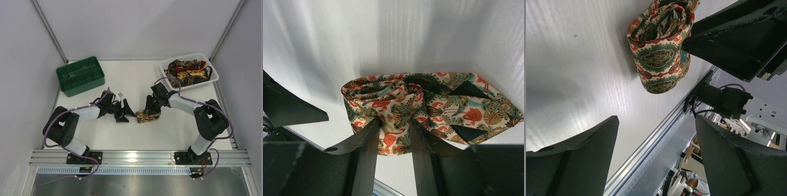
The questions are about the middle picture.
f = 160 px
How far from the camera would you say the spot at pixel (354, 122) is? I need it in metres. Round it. 0.16m
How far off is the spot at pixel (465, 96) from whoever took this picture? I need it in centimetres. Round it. 14cm
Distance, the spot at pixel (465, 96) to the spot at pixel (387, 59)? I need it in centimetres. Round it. 8cm
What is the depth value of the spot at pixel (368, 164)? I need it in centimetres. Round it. 8cm
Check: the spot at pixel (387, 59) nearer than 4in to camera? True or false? false
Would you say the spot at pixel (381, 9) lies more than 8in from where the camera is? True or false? false
